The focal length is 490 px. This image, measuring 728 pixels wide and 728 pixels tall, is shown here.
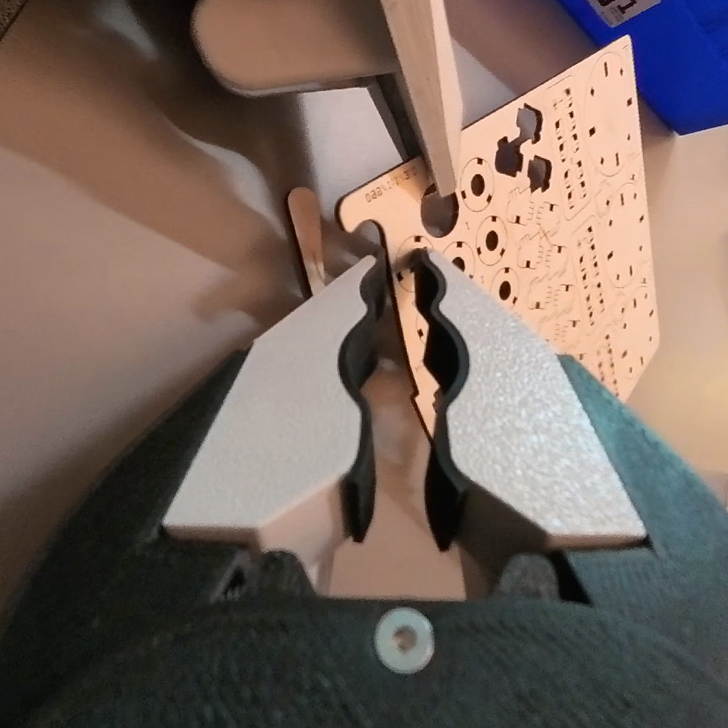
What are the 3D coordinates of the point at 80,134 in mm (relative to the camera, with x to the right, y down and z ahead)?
(-77, -63, 134)

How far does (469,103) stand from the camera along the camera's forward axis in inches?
8.35

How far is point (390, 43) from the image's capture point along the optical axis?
11.0cm

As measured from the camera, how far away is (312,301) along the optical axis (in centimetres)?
10.9

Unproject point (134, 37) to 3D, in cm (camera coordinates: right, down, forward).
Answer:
(-6.7, -9.7, 13.9)

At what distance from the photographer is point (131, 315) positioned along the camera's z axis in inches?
5.61

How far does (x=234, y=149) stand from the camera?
156 mm

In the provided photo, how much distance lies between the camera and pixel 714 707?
0.155 ft

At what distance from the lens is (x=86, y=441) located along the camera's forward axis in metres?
0.138

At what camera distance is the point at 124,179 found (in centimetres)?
14.0

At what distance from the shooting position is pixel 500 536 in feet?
0.233

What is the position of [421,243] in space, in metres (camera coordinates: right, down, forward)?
(0.018, -0.038, 0.146)
